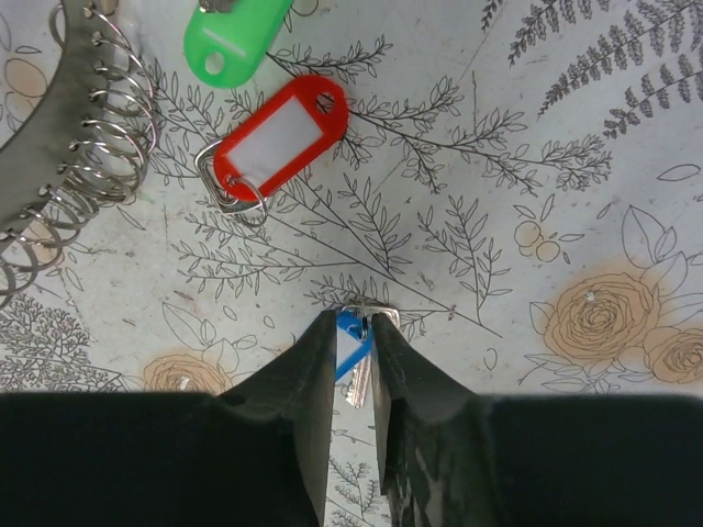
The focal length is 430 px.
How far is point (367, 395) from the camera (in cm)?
18.3
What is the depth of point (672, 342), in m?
0.16
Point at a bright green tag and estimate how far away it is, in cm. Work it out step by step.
Position in the image: (227, 44)
Opposite edges: (185, 43), (270, 43)
Size in pixels = 270 − 185 = 85 px
True size ≈ 2.4 cm
Distance from the camera = focal length × true size / size in pixels = 430 × 2.4 / 85 = 12.1 cm
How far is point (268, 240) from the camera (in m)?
0.15
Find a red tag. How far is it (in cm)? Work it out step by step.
Position in the image: (291, 131)
Opposite edges: (223, 188), (340, 88)
Size in pixels = √((340 − 223)² + (188 − 88)²) = 154 px
True size ≈ 4.9 cm
Distance from the camera = focal length × true size / size in pixels = 430 × 4.9 / 154 = 13.7 cm
